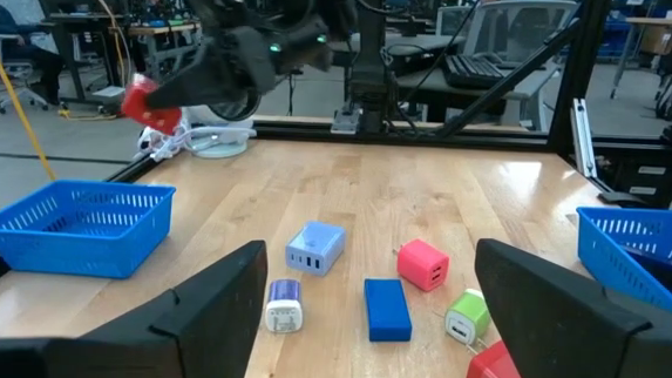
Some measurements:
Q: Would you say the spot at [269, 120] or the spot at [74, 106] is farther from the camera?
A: spot at [74, 106]
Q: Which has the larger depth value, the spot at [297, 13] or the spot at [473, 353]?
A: spot at [297, 13]
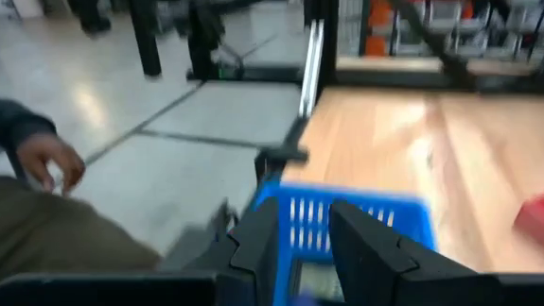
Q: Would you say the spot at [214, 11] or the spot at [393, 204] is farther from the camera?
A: spot at [214, 11]
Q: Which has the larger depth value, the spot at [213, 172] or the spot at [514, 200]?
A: spot at [213, 172]
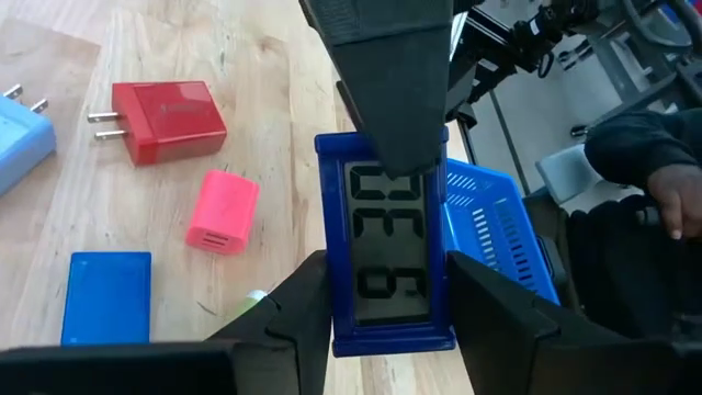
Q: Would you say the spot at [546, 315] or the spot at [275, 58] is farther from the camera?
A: spot at [275, 58]
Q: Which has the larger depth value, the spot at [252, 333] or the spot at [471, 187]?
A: spot at [471, 187]
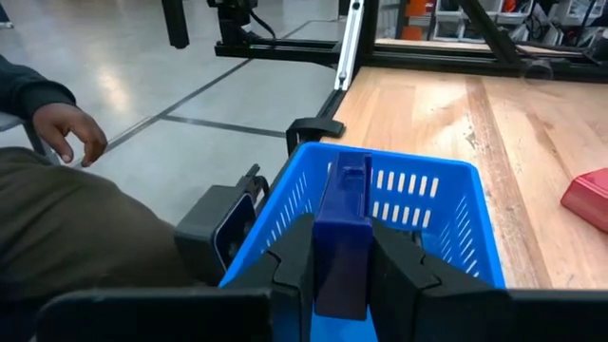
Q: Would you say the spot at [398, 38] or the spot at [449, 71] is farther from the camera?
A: spot at [398, 38]
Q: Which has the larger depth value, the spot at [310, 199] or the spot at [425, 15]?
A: spot at [425, 15]
